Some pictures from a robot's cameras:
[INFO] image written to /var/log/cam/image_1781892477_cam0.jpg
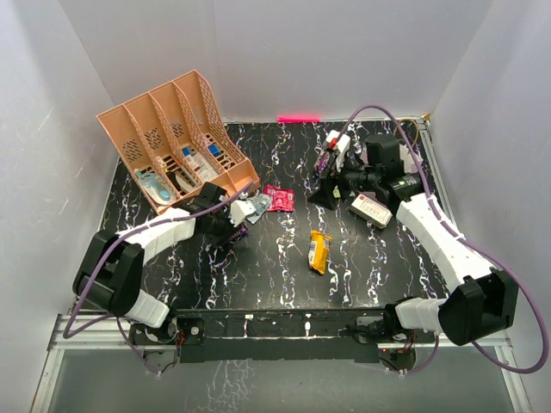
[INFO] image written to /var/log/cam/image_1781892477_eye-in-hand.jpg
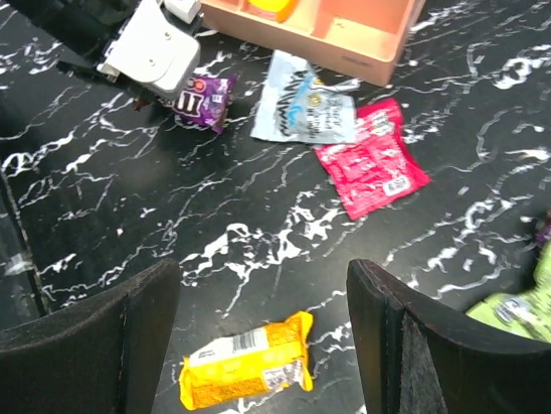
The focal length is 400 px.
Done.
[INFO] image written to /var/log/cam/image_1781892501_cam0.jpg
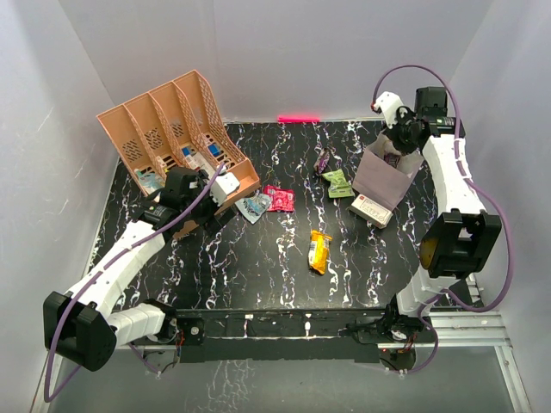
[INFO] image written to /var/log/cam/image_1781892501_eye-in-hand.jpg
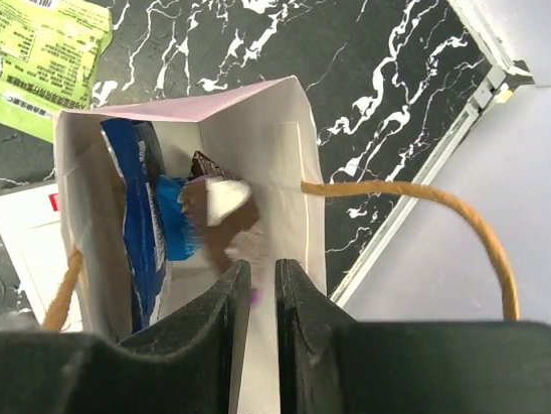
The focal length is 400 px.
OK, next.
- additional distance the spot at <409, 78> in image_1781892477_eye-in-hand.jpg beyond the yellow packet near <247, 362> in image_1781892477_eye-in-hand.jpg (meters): 0.076
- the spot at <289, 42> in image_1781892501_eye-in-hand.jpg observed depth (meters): 0.354
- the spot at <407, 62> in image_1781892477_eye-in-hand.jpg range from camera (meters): 0.408
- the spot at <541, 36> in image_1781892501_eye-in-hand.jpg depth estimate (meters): 0.415
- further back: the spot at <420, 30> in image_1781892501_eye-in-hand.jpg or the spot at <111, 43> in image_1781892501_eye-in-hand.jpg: spot at <420, 30> in image_1781892501_eye-in-hand.jpg
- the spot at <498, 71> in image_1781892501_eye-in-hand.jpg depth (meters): 0.462
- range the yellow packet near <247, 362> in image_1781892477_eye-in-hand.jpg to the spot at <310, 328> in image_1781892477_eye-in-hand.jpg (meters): 0.064
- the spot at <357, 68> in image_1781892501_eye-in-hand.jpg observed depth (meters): 0.382
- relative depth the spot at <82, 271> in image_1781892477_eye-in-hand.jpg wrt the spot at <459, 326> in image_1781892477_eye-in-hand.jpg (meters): 0.323
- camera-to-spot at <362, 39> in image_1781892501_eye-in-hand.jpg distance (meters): 0.378
